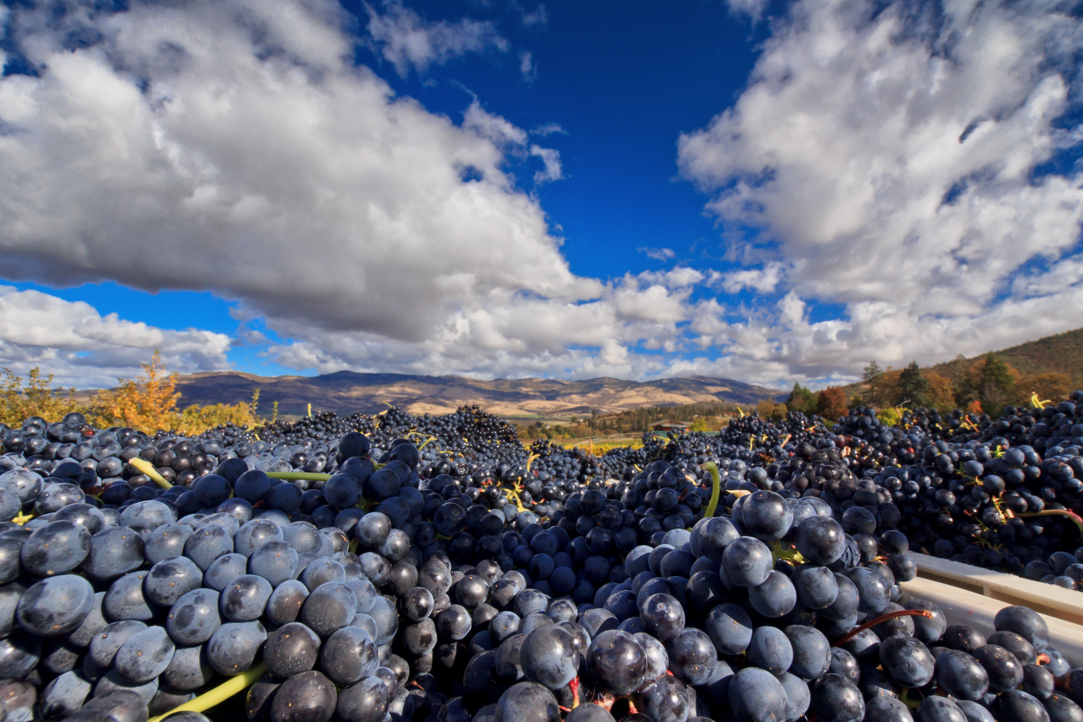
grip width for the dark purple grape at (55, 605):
14mm
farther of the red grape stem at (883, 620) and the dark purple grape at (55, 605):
the red grape stem
